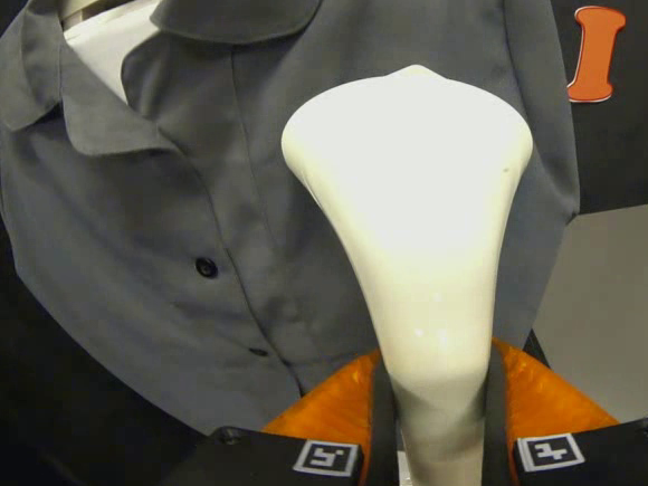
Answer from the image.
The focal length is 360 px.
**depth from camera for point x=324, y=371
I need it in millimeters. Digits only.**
250

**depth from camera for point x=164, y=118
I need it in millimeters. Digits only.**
160

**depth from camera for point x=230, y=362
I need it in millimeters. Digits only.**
257

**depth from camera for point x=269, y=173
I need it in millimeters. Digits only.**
172

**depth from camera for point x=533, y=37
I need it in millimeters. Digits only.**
128

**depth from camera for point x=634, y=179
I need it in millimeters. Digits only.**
802

